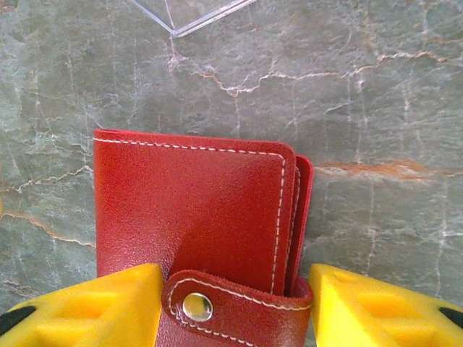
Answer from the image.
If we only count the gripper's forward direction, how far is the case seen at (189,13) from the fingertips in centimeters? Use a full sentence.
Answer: In the gripper's forward direction, the gap from the tips to the case seen at (189,13) measures 4.3cm.
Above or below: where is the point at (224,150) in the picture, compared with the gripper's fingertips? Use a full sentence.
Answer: In the picture, the point at (224,150) is above the gripper's fingertips.
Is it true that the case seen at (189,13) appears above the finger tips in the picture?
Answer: Yes.
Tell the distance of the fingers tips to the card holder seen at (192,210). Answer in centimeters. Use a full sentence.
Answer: The card holder seen at (192,210) is located 2.7cm from the end effector's fingertips.
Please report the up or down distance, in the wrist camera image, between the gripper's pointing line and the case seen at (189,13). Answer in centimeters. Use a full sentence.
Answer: To bring the jaws onto the case seen at (189,13) vertically in the wrist view, the gripper should travel 7.9cm up.
